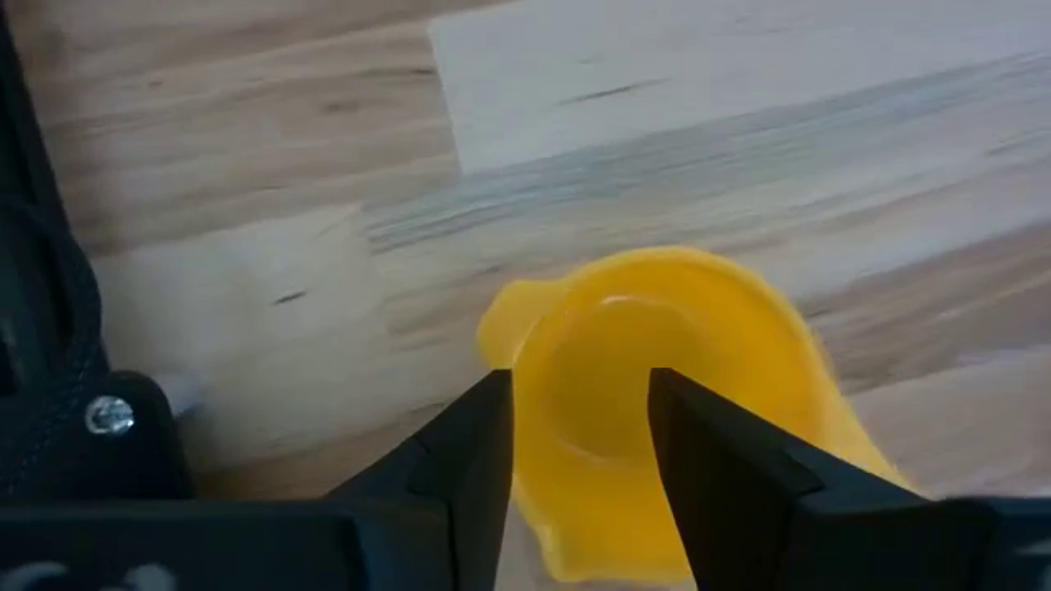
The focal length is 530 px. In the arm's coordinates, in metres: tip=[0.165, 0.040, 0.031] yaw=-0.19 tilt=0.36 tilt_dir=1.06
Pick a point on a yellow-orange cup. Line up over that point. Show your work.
Yellow-orange cup: pixel (605, 378)
Going straight down, the gripper lands at: (555, 374)
Error right in the image ≈ 0.012 m
Error up in the image ≈ -0.001 m
Image right, in the arm's axes = (cos(yaw), sin(yaw)) = (cos(-0.19), sin(-0.19)) = (0.982, -0.189)
Image up, in the arm's axes = (-sin(yaw), cos(yaw)) = (0.189, 0.982)
Move = error right × image right + error up × image up = 0.012 × (0.982, -0.189) + (-0.001) × (0.189, 0.982) = (0.012, -0.003) m
Goal = tip + move = (0.165, 0.040) + (0.012, -0.003) = (0.177, 0.037) m
Length of the move = √(0.012² + (-0.003)²) = 0.012 m
Lined up before the move (within 0.02 m)? 0.012 < 0.02, so yes
